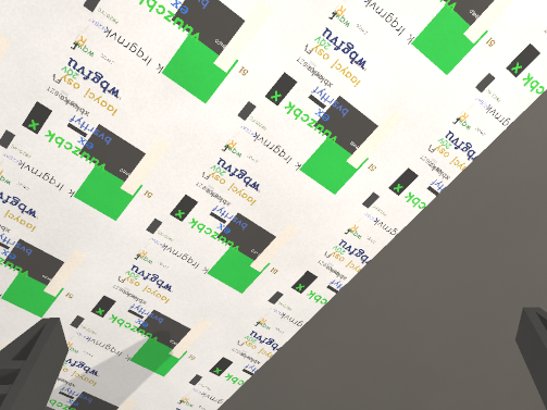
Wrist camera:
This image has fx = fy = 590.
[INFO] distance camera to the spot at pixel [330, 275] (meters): 0.21
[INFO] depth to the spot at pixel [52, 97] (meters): 0.18
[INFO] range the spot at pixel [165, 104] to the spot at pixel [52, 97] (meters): 0.03
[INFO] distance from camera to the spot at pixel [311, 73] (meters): 0.18
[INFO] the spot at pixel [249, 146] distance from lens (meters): 0.19
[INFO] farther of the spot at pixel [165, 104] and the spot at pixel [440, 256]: spot at pixel [440, 256]
